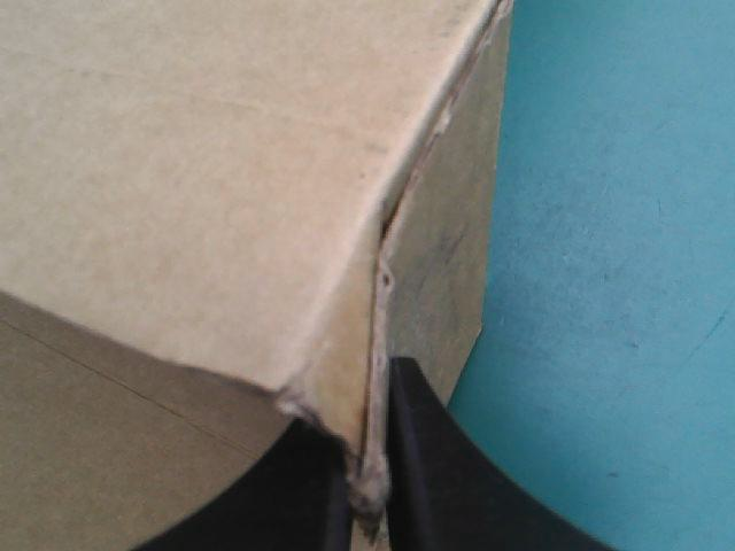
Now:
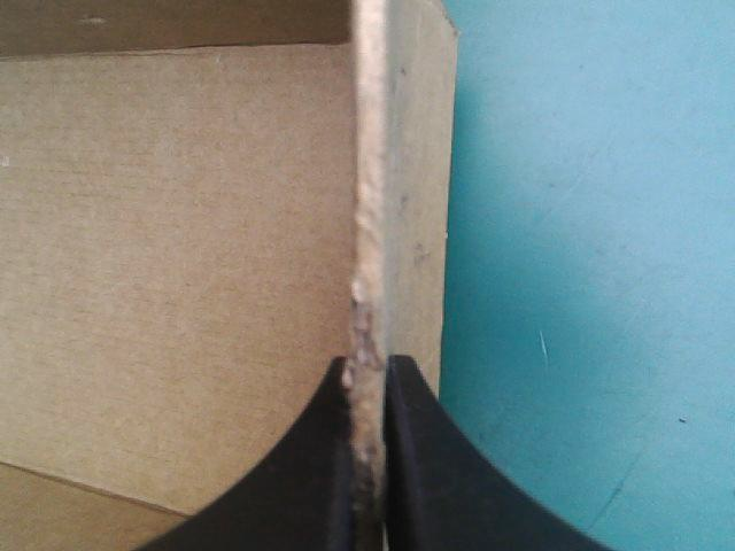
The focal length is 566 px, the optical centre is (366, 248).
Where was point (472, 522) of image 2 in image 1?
on the gripper
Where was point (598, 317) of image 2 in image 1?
[705, 190]
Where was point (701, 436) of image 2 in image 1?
out of view
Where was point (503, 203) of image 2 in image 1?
[633, 111]
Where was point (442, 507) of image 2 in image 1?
on the gripper
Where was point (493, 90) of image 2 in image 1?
[629, 39]
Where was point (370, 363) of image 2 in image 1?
moved
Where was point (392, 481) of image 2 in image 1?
on the gripper
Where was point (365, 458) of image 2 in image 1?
moved
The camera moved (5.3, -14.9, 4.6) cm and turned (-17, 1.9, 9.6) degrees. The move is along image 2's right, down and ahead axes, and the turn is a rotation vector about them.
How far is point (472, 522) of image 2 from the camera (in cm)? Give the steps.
Same point in image 1: it moves with the camera, so can't triangulate
Estimated depth ≈ 6.5 cm
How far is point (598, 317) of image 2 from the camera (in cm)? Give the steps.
Same point in image 1: (705, 190)
Lens distortion: small
With the camera's turn undone = (705, 190) rotated by (17, -1.9, -9.6) degrees = (680, -48)
Parallax in y = -48 − 317 = -365 px
Pixels from centre = -48 − 248 = -296 px
Depth = (focal length × move down − pixels from centre × move ahead) / parallax = (566 × (-14.9) − (-296) × 4.6) / (-365) = (-8433.4 − (-1361.6)) / (-365) = -7071.8 / (-365) = 19.4 cm
